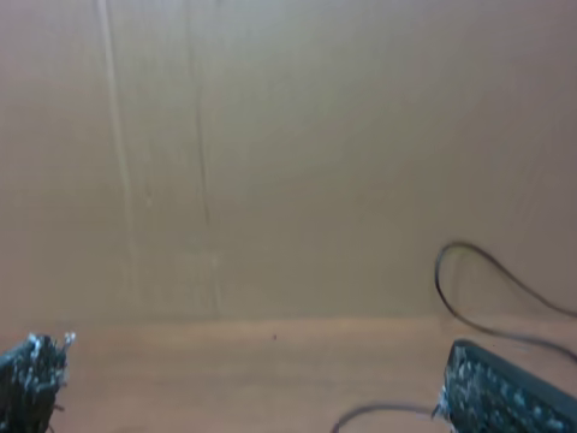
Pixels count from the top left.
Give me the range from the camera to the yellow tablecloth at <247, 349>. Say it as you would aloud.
Not in this picture

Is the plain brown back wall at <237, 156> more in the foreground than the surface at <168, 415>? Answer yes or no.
No

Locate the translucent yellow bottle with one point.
No translucent yellow bottle visible

